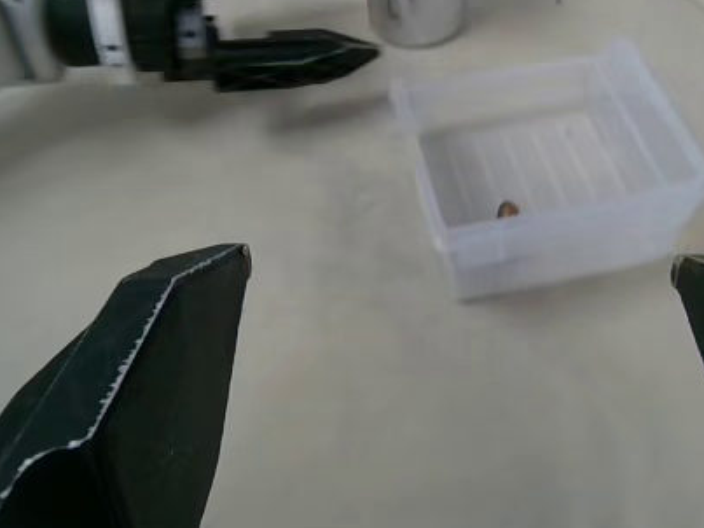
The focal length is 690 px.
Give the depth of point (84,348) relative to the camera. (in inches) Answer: about 2.7 in
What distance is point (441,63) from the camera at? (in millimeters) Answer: about 355 mm
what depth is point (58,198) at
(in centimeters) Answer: about 33.6 cm
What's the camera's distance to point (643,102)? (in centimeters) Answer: about 30.8 cm
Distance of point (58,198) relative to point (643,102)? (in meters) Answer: about 0.279 m
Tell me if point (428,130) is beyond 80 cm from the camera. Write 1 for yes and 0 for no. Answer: 0
